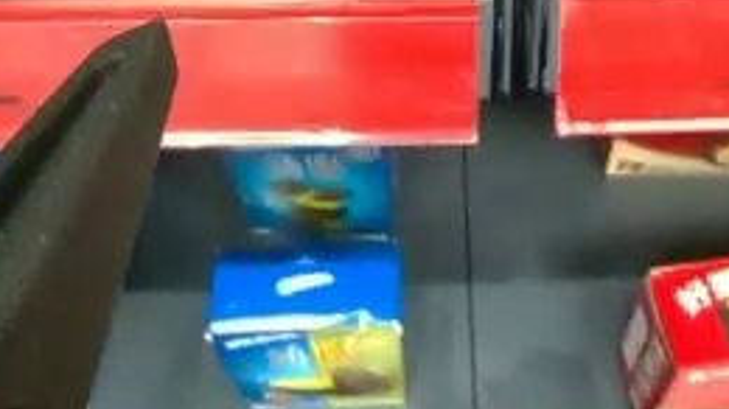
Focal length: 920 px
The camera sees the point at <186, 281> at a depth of 63 centimeters.
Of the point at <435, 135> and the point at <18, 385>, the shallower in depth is the point at <18, 385>.
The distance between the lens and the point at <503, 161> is 66 centimeters.
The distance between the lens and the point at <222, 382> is 60 centimeters.
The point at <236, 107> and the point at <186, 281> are 42 centimeters apart.
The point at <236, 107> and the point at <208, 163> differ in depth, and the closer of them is the point at <236, 107>.
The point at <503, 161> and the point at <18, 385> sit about 59 centimeters from each other.
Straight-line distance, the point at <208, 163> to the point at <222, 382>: 16 centimeters.
